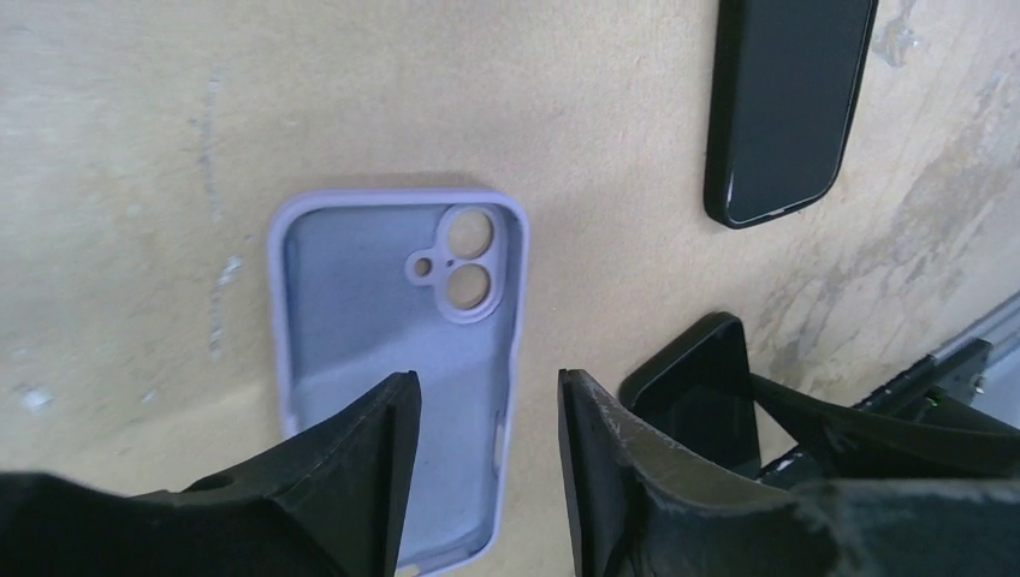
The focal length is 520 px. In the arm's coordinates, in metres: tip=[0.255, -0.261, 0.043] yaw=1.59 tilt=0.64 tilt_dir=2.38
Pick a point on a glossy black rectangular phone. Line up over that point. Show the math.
Glossy black rectangular phone: at (792, 42)
Spot straight below the gripper: (447, 332)
Gap right in the picture ≈ 0.134 m
Gap up in the picture ≈ 0.094 m
Picture right, in the arm's axes = (cos(yaw), sin(yaw)) = (cos(1.59), sin(1.59)) = (-0.019, 1.000)
Picture up, in the arm's axes = (-sin(yaw), cos(yaw)) = (-1.000, -0.019)
Move = gap right * picture right + gap up * picture up = 0.134 * (-0.019, 1.000) + 0.094 * (-1.000, -0.019) = (-0.097, 0.132) m
New position = tip + move = (0.255, -0.261) + (-0.097, 0.132) = (0.158, -0.129) m
Length of the move = sqrt((-0.097)^2 + 0.132^2) = 0.164 m
Already lined up (within 0.02 m)? 0.164 >= 0.02, so no
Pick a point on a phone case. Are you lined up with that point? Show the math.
Phone case: at (369, 323)
Spot straight below the gripper: (447, 332)
Gap right in the picture ≈ -0.025 m
Gap up in the picture ≈ 0.008 m
Picture right, in the arm's axes = (cos(yaw), sin(yaw)) = (cos(1.59), sin(1.59)) = (-0.019, 1.000)
Picture up, in the arm's axes = (-sin(yaw), cos(yaw)) = (-1.000, -0.019)
Move = gap right * picture right + gap up * picture up = -0.025 * (-0.019, 1.000) + 0.008 * (-1.000, -0.019) = (-0.008, -0.025) m
New position = tip + move = (0.255, -0.261) + (-0.008, -0.025) = (0.247, -0.286) m
Length of the move = sqrt((-0.008)^2 + (-0.025)^2) = 0.026 m
Lined up (within 0.02 m)? 0.026 >= 0.02, so no
